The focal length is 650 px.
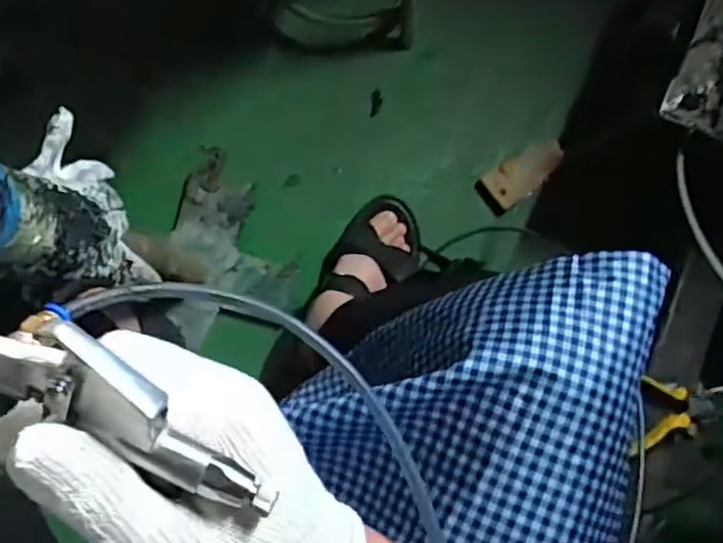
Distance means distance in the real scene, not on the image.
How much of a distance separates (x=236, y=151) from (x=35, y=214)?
575 mm

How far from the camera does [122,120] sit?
91.4 centimetres

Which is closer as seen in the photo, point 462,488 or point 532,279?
point 462,488

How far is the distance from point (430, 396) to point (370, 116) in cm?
59.6

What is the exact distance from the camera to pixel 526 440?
395 millimetres

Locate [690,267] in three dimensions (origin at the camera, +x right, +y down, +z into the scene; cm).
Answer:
(37.6, -0.4, 74.4)

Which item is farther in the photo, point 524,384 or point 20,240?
point 524,384

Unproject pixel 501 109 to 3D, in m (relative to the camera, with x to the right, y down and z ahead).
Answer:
(0.198, -0.228, 0.918)

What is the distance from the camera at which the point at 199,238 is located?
87.6 centimetres

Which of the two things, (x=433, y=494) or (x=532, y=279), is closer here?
(x=433, y=494)

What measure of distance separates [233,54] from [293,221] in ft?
0.824

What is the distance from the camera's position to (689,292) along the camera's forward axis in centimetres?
73.5

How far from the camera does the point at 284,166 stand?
2.989 ft

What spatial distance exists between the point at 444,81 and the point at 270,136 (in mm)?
258

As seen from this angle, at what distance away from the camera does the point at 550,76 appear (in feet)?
2.976

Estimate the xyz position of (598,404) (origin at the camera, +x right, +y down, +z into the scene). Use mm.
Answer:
(146, 82, 400)

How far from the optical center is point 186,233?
34.41 inches

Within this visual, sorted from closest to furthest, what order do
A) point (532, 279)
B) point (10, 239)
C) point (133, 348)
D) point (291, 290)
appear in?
point (133, 348), point (10, 239), point (532, 279), point (291, 290)

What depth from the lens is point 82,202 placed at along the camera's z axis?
0.405 metres

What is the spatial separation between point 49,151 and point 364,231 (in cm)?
49.6

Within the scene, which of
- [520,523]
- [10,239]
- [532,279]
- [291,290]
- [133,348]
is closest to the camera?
[133,348]

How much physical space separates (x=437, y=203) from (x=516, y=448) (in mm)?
563

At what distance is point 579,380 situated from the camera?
1.306ft
